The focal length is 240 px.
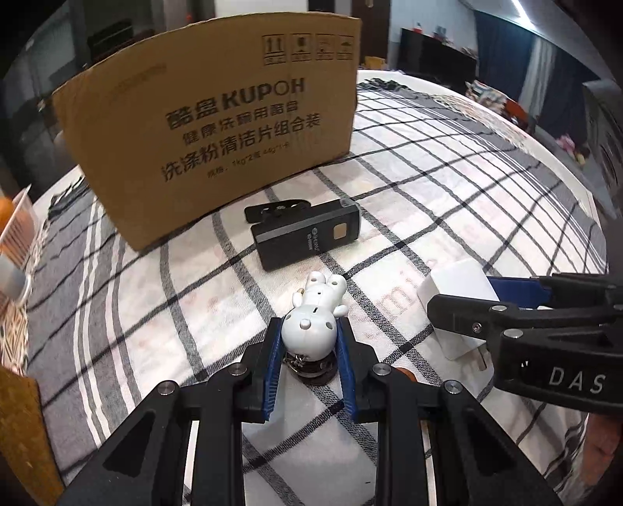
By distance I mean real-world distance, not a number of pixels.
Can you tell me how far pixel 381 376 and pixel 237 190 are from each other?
171 millimetres

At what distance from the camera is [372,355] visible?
0.289 ft

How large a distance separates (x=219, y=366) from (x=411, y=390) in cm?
10.0

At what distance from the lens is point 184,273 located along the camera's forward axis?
0.505ft

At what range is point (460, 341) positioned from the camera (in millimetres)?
107

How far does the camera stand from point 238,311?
0.454 ft

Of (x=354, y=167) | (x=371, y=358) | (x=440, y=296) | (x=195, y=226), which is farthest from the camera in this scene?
(x=354, y=167)

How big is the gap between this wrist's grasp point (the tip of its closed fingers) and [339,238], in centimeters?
6.2

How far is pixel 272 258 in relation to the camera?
145 mm

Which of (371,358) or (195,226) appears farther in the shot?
(195,226)

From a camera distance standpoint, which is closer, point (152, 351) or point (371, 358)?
point (371, 358)

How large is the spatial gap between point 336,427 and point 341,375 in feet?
0.12

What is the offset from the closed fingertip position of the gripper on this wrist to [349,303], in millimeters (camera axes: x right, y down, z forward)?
(25, -11, 10)

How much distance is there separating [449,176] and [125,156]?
300 millimetres

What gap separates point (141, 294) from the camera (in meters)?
0.14

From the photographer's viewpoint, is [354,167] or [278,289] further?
[354,167]

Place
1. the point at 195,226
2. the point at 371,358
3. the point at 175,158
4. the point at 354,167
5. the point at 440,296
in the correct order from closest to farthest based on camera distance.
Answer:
1. the point at 371,358
2. the point at 440,296
3. the point at 175,158
4. the point at 195,226
5. the point at 354,167

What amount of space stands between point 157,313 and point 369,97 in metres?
0.51

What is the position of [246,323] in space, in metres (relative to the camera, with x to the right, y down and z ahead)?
(-0.036, 0.034, 0.134)

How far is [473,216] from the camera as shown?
0.613ft

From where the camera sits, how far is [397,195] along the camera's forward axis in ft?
0.65

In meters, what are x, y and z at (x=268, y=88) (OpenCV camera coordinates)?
(-0.028, -0.122, 0.131)

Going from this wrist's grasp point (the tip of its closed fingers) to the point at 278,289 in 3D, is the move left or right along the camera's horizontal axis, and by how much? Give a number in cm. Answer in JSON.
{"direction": "left", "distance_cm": 1.9}

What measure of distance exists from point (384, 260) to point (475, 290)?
0.214 feet

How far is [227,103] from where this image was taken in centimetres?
12.5

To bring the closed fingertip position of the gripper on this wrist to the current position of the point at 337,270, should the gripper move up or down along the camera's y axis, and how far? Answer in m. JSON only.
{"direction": "up", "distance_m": 0.031}

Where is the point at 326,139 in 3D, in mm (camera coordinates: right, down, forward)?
(16, -114, 198)
